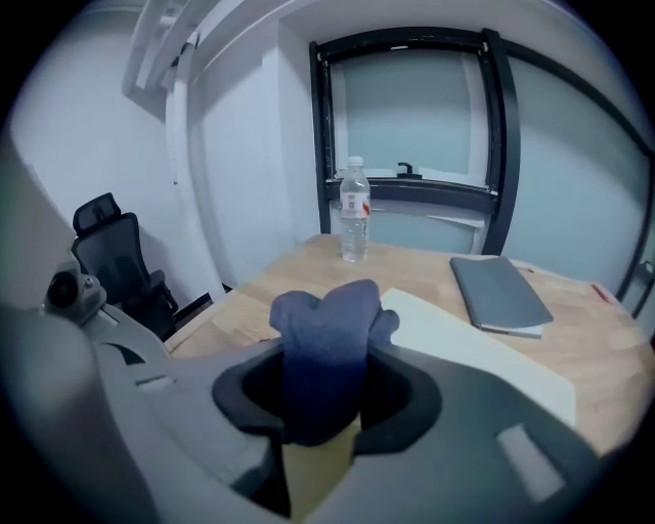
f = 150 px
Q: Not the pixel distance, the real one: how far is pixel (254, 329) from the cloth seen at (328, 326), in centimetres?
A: about 17cm
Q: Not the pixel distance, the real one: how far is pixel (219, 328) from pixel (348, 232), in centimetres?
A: about 30cm
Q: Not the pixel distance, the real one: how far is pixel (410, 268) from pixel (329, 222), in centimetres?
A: about 68cm
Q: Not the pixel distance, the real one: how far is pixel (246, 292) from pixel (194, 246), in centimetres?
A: about 87cm
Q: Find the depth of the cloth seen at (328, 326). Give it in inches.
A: about 3in
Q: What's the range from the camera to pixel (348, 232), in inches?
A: about 13in
